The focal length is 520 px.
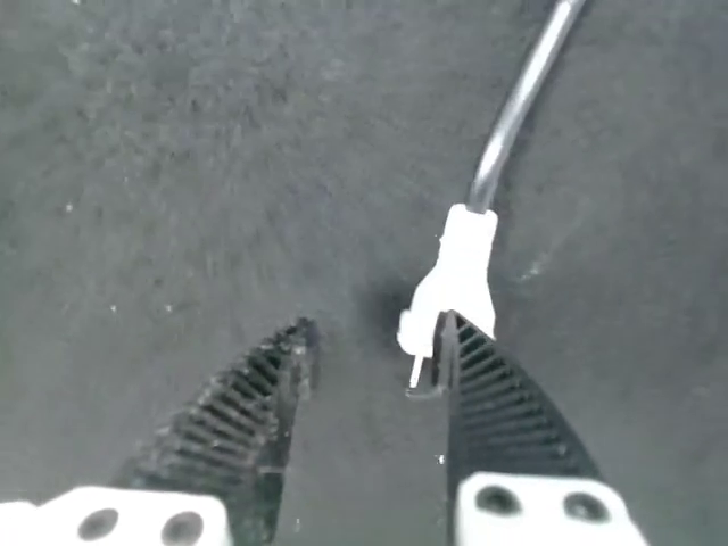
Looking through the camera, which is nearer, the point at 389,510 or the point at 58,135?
the point at 58,135

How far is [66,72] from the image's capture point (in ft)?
0.367

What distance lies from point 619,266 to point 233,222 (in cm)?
9.6

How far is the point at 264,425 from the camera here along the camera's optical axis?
0.308 feet

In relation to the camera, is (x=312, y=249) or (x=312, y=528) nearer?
(x=312, y=249)

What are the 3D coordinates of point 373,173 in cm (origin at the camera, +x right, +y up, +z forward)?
(0.4, 2.1, 12.0)

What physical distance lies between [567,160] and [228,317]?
0.094 metres

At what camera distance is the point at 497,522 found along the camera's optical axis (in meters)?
0.071

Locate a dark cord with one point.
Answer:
(523,102)

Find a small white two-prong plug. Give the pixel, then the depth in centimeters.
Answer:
(455, 286), 12.6 centimeters

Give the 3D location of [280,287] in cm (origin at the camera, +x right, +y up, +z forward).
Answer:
(-2.0, -0.6, 13.5)

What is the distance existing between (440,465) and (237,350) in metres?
0.074

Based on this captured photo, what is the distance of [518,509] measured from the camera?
0.244 ft

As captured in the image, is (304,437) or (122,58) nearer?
(122,58)

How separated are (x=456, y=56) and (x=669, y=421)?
12.1 cm

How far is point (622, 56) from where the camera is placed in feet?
0.347

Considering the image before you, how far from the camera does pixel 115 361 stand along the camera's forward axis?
149mm

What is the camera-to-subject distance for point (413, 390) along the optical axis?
150 mm

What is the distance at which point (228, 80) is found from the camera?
0.111 metres
